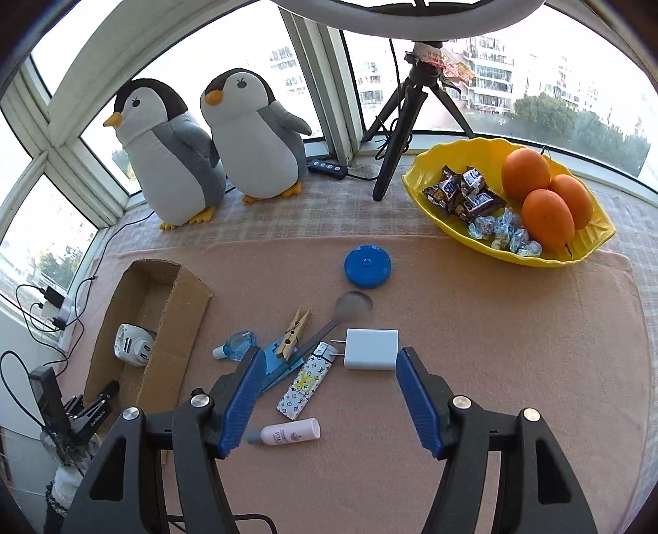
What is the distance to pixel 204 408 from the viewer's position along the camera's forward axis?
0.066 m

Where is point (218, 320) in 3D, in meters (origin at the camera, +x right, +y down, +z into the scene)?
(-0.139, 0.044, 0.295)

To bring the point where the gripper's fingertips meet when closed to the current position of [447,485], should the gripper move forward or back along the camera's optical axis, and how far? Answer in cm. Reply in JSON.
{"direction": "back", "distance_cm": 8.9}

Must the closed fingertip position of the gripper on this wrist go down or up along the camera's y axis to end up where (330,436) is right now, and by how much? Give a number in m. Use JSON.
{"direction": "down", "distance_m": 0.103}

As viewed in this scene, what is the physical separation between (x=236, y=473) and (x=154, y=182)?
447 mm

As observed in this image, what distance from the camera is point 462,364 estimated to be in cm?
20.6

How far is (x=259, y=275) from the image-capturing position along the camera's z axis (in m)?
0.312

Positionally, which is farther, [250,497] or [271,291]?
[271,291]

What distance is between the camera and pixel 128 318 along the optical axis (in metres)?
0.315

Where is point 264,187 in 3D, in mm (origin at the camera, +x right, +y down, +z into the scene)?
(-99, -147, 355)

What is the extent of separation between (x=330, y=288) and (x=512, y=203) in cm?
26.9

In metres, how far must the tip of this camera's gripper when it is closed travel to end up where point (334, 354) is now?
0.104

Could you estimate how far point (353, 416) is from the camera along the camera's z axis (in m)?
0.209

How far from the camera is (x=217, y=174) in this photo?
1.235 feet

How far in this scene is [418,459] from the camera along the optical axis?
0.176 metres

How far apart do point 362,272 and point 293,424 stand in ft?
0.545

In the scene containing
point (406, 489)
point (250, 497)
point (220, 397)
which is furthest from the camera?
point (250, 497)

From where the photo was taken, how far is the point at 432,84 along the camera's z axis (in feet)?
0.659

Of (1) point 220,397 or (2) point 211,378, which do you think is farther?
(2) point 211,378

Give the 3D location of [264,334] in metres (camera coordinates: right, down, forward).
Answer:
(-0.072, 0.055, 0.270)

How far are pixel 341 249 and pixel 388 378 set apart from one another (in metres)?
0.156

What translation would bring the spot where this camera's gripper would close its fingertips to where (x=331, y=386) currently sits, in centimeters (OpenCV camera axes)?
(0.0, 6.0, 9.9)

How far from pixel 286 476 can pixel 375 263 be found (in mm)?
238

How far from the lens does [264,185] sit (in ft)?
1.149

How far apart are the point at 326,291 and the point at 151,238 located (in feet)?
1.416

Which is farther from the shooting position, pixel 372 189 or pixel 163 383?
pixel 372 189

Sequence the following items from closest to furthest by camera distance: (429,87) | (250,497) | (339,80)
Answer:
(250,497) < (429,87) < (339,80)
